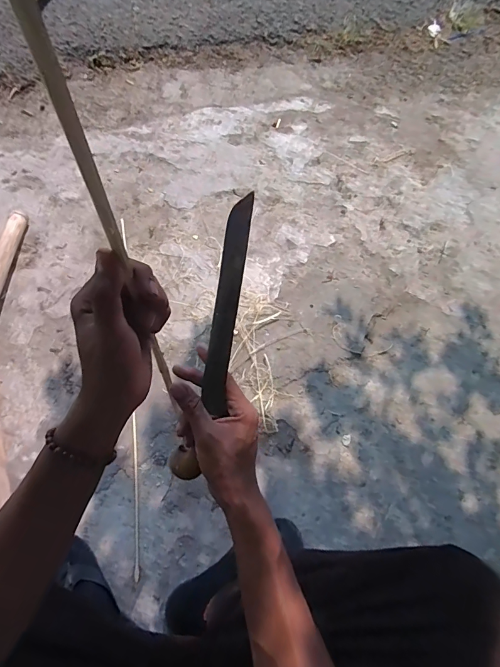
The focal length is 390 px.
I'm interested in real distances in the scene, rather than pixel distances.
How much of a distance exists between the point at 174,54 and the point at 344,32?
86.0cm

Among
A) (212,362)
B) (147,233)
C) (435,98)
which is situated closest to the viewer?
(212,362)

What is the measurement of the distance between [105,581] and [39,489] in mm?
569

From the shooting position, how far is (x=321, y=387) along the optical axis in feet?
3.29

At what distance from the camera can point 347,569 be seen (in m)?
0.54

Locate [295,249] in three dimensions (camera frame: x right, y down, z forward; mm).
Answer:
(139, -263, 1223)

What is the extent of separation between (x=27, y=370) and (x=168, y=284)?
43.7 centimetres

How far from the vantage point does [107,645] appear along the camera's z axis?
45.0 cm

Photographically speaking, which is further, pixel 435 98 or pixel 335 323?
pixel 435 98

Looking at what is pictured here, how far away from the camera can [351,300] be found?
3.734ft

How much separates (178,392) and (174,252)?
0.86 m

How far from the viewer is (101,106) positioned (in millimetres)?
1560

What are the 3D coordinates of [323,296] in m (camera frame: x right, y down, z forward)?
(0.207, -0.108, 1.141)

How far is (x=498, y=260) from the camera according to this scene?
125.8 centimetres

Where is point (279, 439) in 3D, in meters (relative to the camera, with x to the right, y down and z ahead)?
(0.067, 0.246, 0.943)

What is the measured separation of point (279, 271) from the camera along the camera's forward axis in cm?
117.7

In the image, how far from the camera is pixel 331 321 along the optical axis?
3.601ft

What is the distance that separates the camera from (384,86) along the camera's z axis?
175.6cm

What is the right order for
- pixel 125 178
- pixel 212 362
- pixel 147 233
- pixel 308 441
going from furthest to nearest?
pixel 125 178, pixel 147 233, pixel 308 441, pixel 212 362

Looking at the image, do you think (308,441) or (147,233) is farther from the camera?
(147,233)

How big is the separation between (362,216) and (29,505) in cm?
126.1

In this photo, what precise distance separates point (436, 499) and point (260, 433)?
0.40m

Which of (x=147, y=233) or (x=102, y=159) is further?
(x=102, y=159)
